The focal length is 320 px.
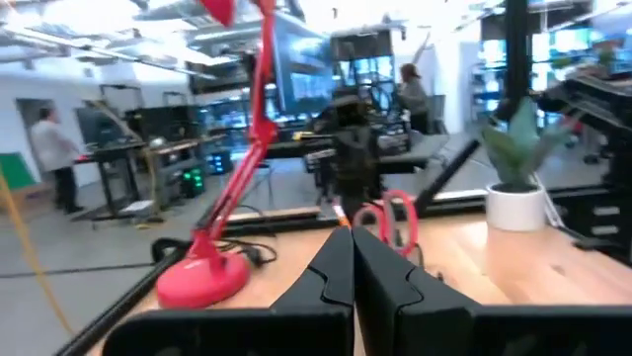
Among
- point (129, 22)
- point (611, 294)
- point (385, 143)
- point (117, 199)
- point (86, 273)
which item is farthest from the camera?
point (129, 22)

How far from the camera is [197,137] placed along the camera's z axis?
4.82m

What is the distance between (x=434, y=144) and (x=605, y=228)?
749 millimetres

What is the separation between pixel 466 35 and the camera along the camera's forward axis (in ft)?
14.20

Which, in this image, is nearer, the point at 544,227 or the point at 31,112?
the point at 544,227

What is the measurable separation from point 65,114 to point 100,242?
2.79 metres

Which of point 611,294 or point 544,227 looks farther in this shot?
point 544,227

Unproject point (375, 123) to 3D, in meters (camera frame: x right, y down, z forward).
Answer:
(0.099, -0.102, 0.557)

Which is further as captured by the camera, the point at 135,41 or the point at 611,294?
the point at 135,41

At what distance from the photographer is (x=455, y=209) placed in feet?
2.31

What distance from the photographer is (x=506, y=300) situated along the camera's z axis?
0.40 metres

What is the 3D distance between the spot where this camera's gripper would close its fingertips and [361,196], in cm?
58.9

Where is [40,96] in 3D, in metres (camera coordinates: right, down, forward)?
(-4.151, -1.275, 4.727)

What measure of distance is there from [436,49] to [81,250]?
4.85m

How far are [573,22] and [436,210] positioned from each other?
5.01 meters

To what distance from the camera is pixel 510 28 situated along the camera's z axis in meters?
0.63

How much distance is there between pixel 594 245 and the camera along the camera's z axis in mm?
490

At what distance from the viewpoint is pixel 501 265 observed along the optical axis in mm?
481

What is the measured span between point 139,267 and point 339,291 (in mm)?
2970

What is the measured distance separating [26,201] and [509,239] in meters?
6.23

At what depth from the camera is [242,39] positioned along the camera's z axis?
4904mm

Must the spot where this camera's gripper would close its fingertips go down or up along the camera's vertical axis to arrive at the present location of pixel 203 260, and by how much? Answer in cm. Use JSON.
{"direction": "down", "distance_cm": 11.6}

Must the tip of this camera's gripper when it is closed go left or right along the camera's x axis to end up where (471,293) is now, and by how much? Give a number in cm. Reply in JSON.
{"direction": "right", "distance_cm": 19.4}

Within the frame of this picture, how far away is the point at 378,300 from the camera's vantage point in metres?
0.07

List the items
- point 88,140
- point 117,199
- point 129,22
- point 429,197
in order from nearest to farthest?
1. point 429,197
2. point 88,140
3. point 117,199
4. point 129,22

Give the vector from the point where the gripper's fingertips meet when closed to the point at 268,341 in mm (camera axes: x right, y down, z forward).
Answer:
(-16, -1, -74)

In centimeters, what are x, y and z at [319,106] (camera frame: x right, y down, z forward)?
(0.3, -36.5, 155.0)
